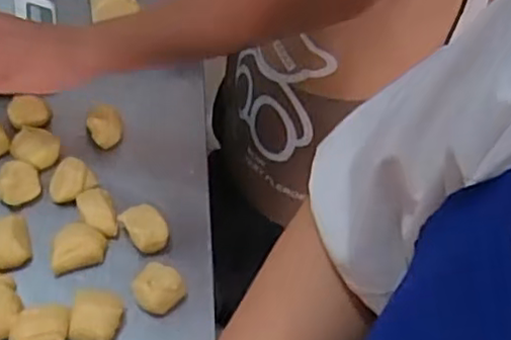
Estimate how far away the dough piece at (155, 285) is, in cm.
65.2
